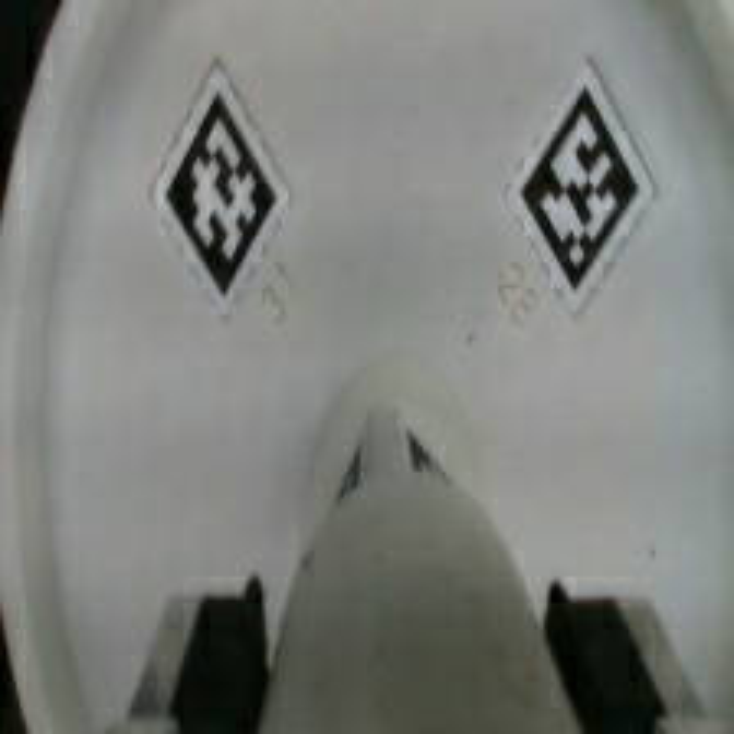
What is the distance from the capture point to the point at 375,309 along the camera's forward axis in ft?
0.484

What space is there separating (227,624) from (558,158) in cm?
10.8

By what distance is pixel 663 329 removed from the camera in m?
0.143

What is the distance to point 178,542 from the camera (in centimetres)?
15.9

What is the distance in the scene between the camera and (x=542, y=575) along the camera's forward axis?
153mm

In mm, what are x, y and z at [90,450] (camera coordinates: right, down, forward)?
(-85, 15, 156)

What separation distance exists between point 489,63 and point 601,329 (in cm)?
5.1

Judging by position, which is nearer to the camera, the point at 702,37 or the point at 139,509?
the point at 702,37

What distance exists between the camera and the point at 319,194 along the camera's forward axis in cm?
14.5

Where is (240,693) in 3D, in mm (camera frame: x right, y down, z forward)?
(-19, 26, 73)

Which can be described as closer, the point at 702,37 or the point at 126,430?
the point at 702,37

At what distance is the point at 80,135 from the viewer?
0.142 meters

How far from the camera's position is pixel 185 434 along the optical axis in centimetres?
15.5

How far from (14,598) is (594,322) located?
0.576 feet

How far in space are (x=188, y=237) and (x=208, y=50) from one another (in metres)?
0.029

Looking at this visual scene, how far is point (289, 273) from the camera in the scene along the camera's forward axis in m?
0.148

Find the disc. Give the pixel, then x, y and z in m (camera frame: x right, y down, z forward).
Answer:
(362, 362), at (-0.003, 0.000, 0.149)

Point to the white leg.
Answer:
(411,542)
